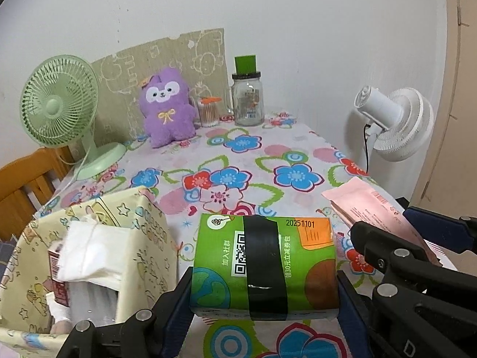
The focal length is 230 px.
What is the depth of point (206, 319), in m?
0.193
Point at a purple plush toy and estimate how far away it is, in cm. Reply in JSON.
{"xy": [169, 114], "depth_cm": 47.5}
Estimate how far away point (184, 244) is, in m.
0.268
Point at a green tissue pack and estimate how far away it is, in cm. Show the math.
Position in the image: (258, 267)
Edges: (193, 265), (335, 270)
Apparent size = √((335 - 193)² + (270 - 265)²) = 142 px
Real size ≈ 6.9 cm
Depth = focal length × real size / apparent size = 230 × 6.9 / 142 = 11.2 cm
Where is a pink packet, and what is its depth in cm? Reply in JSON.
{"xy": [356, 200], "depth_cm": 13.9}
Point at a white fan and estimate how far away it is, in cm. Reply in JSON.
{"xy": [402, 117], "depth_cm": 58.6}
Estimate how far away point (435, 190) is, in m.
1.007
